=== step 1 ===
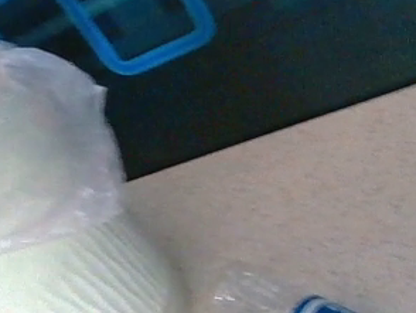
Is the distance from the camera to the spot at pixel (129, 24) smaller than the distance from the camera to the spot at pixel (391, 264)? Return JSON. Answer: {"answer": false}
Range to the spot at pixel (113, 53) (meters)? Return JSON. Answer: {"answer_m": 0.628}
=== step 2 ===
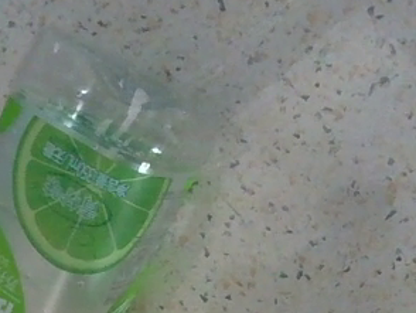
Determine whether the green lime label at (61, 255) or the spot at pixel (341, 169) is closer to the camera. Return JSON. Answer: {"answer": "green lime label at (61, 255)"}
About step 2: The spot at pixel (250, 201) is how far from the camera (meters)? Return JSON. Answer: {"answer_m": 0.202}
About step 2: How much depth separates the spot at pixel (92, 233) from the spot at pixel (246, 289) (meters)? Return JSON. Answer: {"answer_m": 0.046}
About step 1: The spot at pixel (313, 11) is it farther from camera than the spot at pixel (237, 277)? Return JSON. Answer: {"answer": true}
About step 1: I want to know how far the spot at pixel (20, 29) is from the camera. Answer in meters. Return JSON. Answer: {"answer_m": 0.613}
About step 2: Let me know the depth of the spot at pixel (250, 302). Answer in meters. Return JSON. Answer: {"answer_m": 0.198}
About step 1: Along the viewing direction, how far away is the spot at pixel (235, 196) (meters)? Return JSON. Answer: {"answer_m": 0.639}
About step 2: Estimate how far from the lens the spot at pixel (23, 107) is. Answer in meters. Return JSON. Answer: {"answer_m": 0.161}
